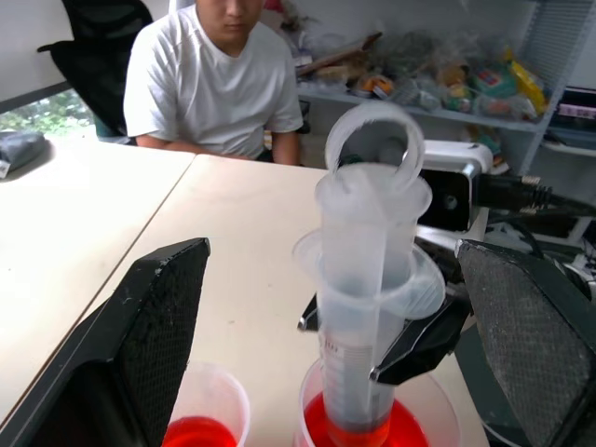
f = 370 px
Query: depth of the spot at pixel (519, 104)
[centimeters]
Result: 141.9 centimeters
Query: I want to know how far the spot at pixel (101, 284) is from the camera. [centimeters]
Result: 39.8 centimeters
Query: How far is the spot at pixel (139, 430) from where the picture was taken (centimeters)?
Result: 6.4 centimeters
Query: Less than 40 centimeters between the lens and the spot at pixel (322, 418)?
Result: yes
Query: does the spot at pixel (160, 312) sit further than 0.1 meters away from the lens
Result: no
